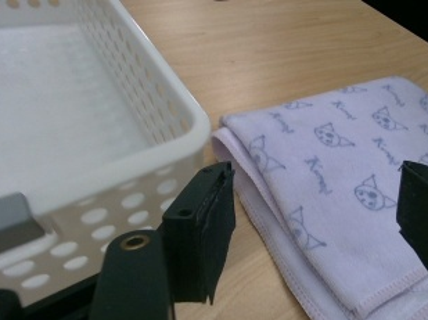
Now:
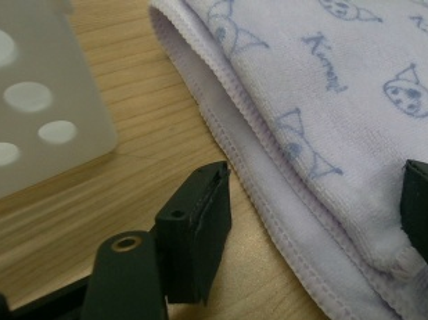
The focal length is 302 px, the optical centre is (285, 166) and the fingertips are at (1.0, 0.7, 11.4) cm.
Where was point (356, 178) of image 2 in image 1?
[334, 248]
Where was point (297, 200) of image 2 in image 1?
[301, 261]
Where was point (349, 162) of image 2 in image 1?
[331, 238]
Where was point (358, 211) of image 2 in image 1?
[334, 269]
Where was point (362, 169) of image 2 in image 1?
[338, 242]
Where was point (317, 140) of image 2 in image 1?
[312, 225]
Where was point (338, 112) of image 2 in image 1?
[326, 207]
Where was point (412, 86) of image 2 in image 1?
[371, 190]
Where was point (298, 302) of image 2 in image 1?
out of view
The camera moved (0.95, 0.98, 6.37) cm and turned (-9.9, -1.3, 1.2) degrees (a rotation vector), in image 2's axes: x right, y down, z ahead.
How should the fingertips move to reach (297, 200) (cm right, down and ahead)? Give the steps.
In image 1: (301, 261)
Lens distortion: small, but the shift is too small to rely on once the turn is undone
Depth ~ 9.1 cm
Right of the camera = (x - centre x) * depth / focal length = (297 - 285) * 9.1 / 302 = 0.4 cm
Down from the camera = (y - centre y) * depth / focal length = (200 - 166) * 9.1 / 302 = 1.0 cm
From the fingertips = (right, down, depth) - fingertips = (0.4, 1.0, 9.1) - (1.0, 0.7, 11.4) = (-0.6, 0.3, -2.3) cm
Would the fingertips close on that exact spot? yes
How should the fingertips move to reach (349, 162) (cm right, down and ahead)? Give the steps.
In image 1: (331, 238)
Lens distortion: small
With the camera's turn undone = (331, 238) rotated by (9.9, 1.3, -1.2) degrees = (338, 184)
Shift in y = 184 - 162 = 22 px
Pixels from centre = 184 - 166 = 18 px
Depth = (focal length * move down - pixels from centre * move ahead) / shift = (302 * 0.98 - 18 * 6.37) / 22 = (295.96 - 114.66) / 22 = 181.3 / 22 = 8.2 cm
Right of the camera = (x - centre x) * depth / focal length = (349 - 285) * 8.2 / 302 = 1.7 cm
Down from the camera = (y - centre y) * depth / focal length = (162 - 166) * 8.2 / 302 = -0.1 cm
From the fingertips = (right, down, depth) - fingertips = (1.7, -0.1, 8.2) - (1.0, 0.7, 11.4) = (0.7, -0.8, -3.2) cm
Would the fingertips close on that exact spot? maybe
